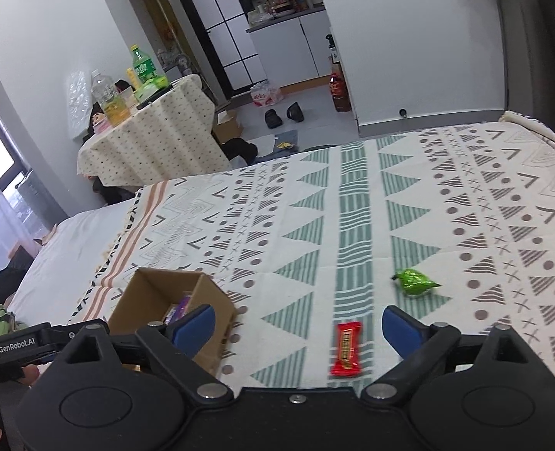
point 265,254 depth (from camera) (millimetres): 488
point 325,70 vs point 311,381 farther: point 325,70
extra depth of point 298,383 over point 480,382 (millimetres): 253
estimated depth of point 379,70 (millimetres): 1314
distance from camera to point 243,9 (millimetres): 2482
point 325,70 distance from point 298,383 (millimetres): 2747
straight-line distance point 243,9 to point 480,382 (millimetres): 3448
